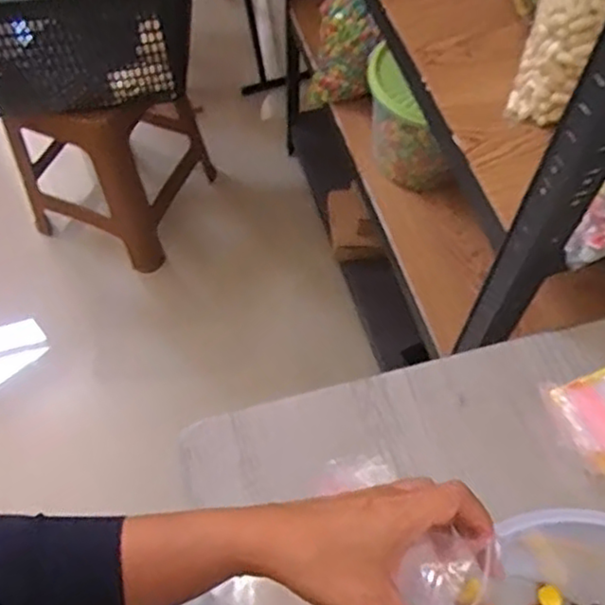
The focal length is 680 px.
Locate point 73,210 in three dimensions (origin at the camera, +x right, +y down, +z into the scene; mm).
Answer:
(-557, -223, 1597)

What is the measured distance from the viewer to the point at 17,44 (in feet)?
3.853

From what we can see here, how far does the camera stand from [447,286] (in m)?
1.129

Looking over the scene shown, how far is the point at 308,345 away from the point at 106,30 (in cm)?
116.3

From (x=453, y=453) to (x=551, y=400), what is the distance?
0.107 meters

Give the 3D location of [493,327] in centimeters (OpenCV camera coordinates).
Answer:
(21.8, 2.6, 80.7)

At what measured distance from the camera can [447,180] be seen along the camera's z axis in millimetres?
1091

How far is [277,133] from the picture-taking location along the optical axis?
2299 millimetres

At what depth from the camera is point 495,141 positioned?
75.5 centimetres

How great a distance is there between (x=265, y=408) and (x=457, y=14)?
54.9 cm

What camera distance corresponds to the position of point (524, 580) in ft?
2.089

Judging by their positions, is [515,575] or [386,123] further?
[386,123]

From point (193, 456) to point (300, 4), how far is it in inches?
41.26

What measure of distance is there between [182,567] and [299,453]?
0.987ft

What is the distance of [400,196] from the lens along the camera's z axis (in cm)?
115.6

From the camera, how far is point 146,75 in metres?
1.185

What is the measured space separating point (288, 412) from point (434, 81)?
41.6 centimetres

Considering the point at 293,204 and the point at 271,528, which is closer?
the point at 271,528

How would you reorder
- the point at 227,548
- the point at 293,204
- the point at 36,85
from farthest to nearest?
the point at 293,204
the point at 36,85
the point at 227,548

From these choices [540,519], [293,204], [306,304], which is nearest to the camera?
[540,519]

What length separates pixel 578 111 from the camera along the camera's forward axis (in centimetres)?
52.8

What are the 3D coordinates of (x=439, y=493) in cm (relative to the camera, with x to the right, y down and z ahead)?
(7.9, 11.0, 41.3)

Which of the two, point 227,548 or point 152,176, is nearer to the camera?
point 227,548
